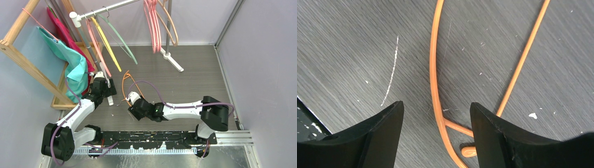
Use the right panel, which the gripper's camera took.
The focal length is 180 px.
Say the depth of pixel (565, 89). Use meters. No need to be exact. 0.22 meters.
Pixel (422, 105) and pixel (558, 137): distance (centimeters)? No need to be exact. 17 centimeters.
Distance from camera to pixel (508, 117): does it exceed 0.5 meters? No.
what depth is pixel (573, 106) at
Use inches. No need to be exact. 9 inches.
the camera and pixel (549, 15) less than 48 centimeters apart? Yes.
